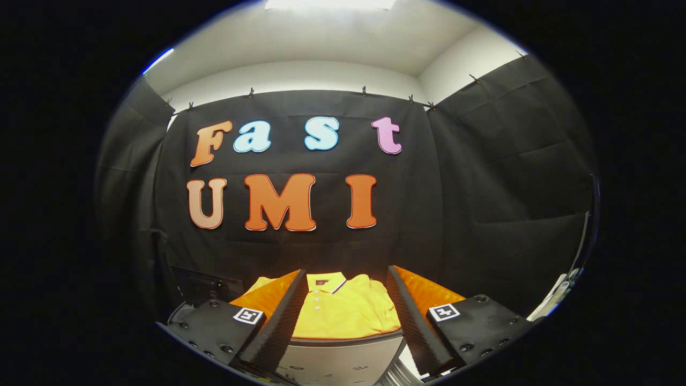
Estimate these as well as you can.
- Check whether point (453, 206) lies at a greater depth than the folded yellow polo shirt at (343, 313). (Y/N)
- Y
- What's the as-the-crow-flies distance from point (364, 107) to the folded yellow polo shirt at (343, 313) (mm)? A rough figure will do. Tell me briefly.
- Somewhere around 1381mm.
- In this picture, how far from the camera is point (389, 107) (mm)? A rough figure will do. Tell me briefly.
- The camera is 1199mm from point (389, 107).
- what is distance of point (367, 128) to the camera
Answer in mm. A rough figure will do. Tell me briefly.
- About 1092mm.
